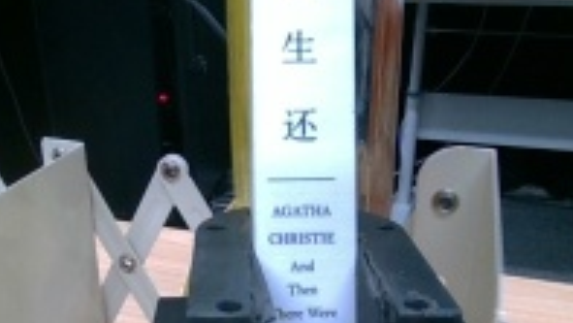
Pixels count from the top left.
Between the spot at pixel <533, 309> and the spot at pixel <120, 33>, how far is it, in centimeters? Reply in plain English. As the crow flies, the spot at pixel <120, 33> to the spot at pixel <533, 309> is 147.4cm.
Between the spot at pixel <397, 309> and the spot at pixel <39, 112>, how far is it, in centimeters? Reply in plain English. As the crow flies, the spot at pixel <39, 112> to the spot at pixel <397, 309> is 190.6cm.
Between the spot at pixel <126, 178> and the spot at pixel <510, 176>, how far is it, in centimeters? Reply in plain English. As the crow flies, the spot at pixel <510, 176> to the spot at pixel <126, 178> is 121.3cm.
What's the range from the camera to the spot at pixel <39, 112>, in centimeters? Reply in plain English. The camera is separated from the spot at pixel <39, 112> by 182.4cm.
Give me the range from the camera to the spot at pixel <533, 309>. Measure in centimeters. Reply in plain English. The z-distance from the camera to the spot at pixel <533, 309> is 43.3cm.
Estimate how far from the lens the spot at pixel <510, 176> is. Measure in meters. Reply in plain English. Measured from the camera, the spot at pixel <510, 176> is 2.081m away.
